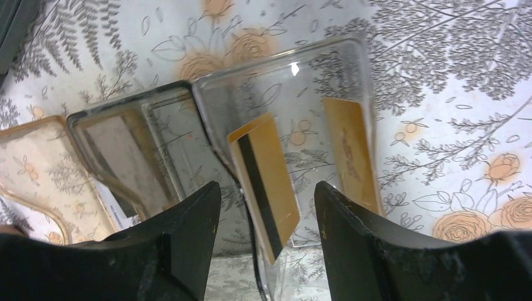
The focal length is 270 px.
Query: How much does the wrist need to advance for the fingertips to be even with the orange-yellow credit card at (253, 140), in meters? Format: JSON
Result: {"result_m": 0.031}
